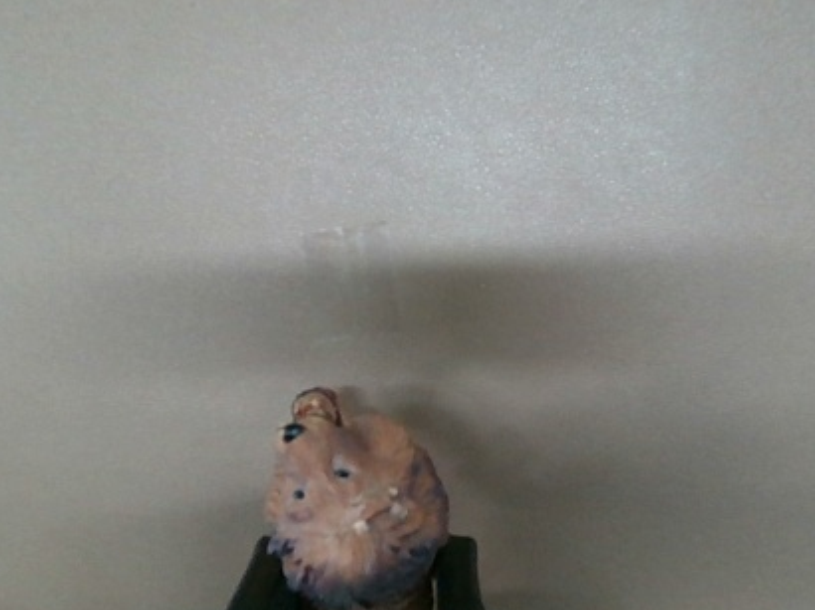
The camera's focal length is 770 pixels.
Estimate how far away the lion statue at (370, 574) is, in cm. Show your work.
True size ≈ 2.8 cm
Edges: (283, 574), (430, 574)
Size in the image = 430 - 283 = 147 px
Depth = focal length × true size / size in the image = 770 × 2.8 / 147 = 14.7 cm
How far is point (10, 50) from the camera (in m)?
0.203
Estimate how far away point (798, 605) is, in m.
0.205
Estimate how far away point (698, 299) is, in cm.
19.7
